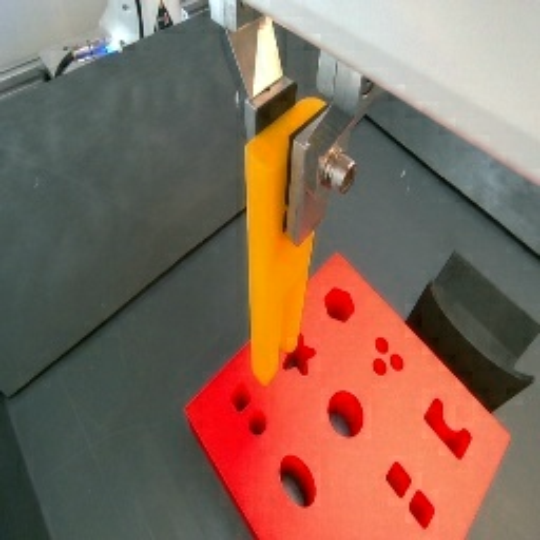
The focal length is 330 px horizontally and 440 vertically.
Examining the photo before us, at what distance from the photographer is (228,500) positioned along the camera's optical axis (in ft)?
1.08

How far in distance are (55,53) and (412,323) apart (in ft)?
2.46

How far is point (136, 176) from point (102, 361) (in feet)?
0.57

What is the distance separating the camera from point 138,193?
412 millimetres

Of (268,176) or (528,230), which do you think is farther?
(528,230)

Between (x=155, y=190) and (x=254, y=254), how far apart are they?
1.037 ft

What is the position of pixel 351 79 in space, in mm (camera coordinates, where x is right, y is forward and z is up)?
(24, 90, 40)

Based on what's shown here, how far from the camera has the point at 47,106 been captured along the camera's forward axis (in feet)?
1.17

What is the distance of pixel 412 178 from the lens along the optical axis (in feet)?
1.83

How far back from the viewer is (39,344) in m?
0.37

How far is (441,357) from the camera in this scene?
393 mm

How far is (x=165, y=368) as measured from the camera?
39.0 cm

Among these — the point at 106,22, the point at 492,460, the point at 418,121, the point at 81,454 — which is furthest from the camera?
the point at 106,22

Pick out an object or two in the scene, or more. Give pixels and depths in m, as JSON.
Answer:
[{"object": "flat red block", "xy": [357, 454], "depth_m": 0.309}]

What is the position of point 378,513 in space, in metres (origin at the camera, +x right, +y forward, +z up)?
(0.101, 0.287, -0.159)

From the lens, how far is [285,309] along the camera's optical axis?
7.95 inches

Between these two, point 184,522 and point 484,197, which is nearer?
point 184,522

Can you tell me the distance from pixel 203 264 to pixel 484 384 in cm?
35.8
